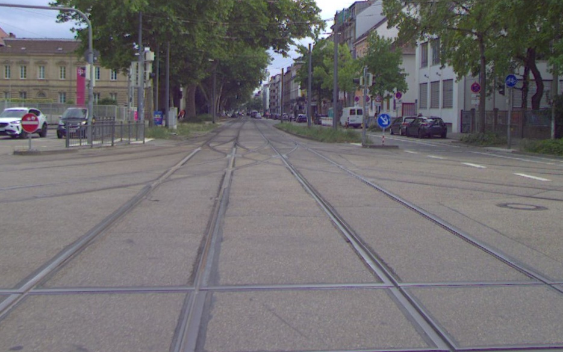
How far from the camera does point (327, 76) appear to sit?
72555mm

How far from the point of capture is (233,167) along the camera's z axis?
1528 cm

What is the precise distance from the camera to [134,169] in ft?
46.9

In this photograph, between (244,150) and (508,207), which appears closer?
(508,207)

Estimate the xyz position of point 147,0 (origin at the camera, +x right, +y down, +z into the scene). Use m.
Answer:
(-7.02, -8.86, 30.32)

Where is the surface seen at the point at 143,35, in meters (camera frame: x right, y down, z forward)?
(-9.16, -8.99, 38.61)

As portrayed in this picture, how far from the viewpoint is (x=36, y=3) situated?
23.2 metres

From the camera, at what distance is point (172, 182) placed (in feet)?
38.8

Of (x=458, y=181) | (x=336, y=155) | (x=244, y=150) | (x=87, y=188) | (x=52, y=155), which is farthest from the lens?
(x=244, y=150)

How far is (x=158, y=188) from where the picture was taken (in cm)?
1089

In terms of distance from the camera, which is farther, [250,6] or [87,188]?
[250,6]

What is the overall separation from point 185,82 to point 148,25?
42.9 ft

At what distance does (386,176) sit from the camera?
13.7 meters

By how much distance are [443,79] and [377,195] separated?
142 feet

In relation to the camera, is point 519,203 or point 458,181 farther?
point 458,181

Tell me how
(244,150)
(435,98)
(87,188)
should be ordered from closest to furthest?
1. (87,188)
2. (244,150)
3. (435,98)

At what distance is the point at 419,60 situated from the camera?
57.8 metres

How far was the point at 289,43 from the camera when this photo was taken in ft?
181

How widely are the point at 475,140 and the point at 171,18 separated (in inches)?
703

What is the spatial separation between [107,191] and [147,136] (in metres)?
18.3

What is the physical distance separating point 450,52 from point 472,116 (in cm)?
649

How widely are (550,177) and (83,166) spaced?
10998 millimetres

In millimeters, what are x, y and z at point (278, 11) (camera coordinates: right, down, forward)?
(-272, -14329, 52928)
